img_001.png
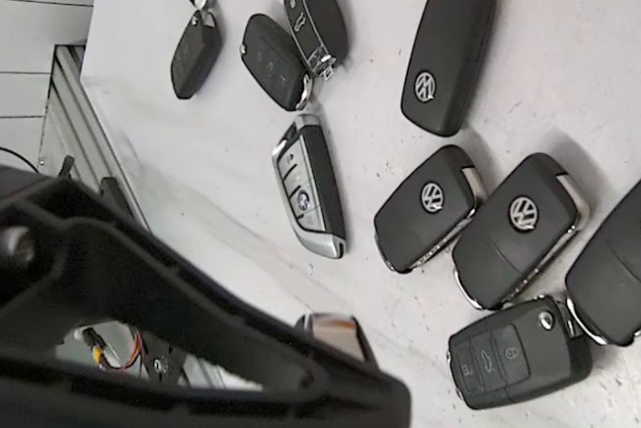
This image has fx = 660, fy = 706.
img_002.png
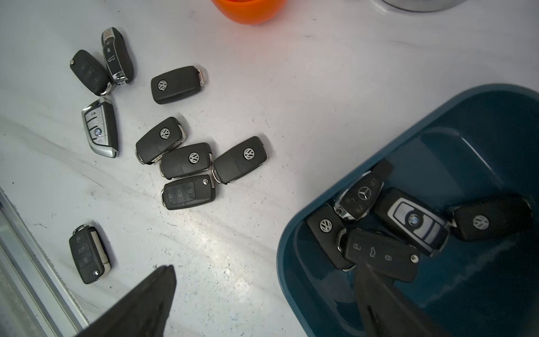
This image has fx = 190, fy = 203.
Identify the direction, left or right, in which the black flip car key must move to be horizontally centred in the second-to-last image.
left

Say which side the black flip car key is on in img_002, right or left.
left

